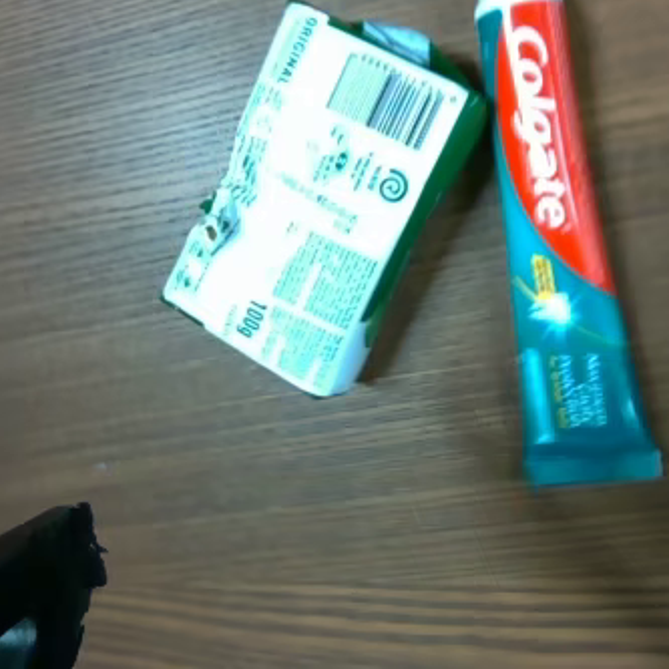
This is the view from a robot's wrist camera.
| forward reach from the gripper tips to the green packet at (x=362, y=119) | 8.9 cm |
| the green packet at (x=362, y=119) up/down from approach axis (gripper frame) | up: 4.4 cm |
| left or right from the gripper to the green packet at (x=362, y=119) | left |
